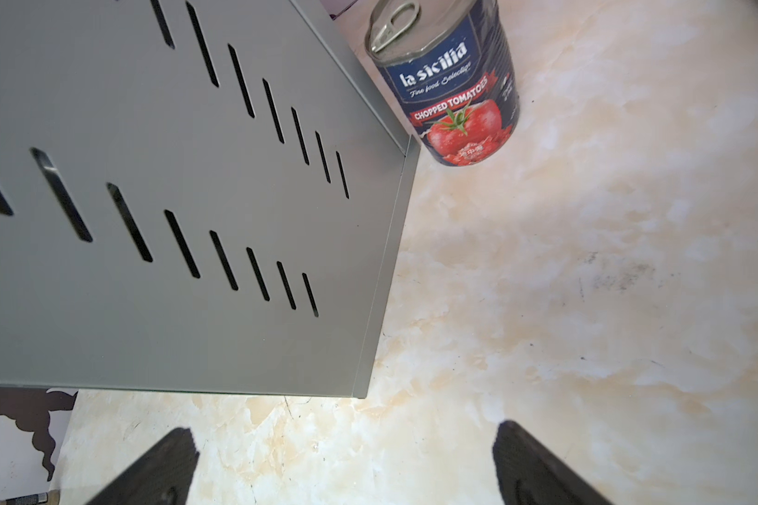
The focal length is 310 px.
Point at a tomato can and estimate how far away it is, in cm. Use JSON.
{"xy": [437, 49], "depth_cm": 16.7}
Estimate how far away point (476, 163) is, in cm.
24.4
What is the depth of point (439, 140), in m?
0.23
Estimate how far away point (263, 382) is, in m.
0.17
